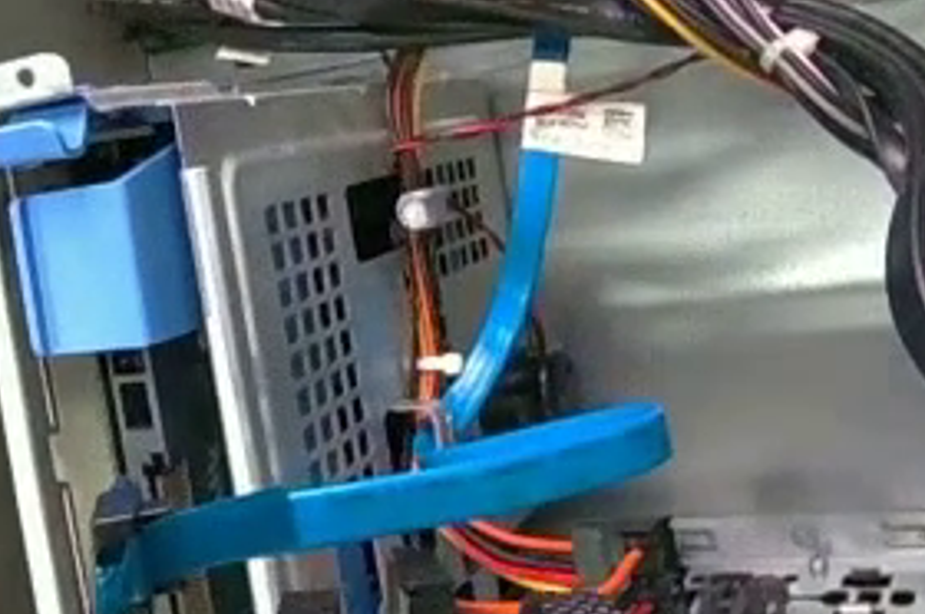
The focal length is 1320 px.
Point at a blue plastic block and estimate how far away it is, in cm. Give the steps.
Pixel: (107, 265)
Endpoints: (17, 269), (187, 244)
Apparent size = sqrt((187 - 17)^2 + (269 - 244)^2) = 172 px
True size: about 2.8 cm
Depth = focal length * true size / apparent size = 1320 * 2.8 / 172 = 21.5 cm
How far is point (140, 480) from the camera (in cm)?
21.2
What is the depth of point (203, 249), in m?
0.21
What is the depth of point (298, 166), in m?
0.24
